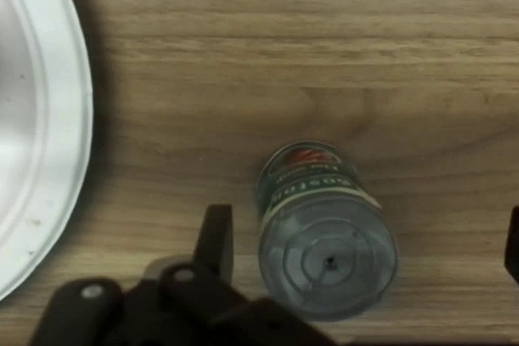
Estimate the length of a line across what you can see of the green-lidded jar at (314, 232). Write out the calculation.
Physical size: about 4.1 cm
Endpoints: (259, 254), (380, 206)
Apparent size = sqrt((380 - 259)^2 + (254 - 206)^2) = 130 px
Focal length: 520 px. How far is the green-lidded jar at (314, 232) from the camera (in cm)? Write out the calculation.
Distance from the camera = focal length * physical size / apparent size = 520 * 4.1 / 130 = 16.4 cm
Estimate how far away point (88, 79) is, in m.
0.186
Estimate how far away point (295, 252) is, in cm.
16.1
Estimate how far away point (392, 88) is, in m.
0.212
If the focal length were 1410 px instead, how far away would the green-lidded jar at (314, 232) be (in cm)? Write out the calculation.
Distance from the camera = focal length * physical size / apparent size = 1410 * 4.1 / 130 = 44.5 cm
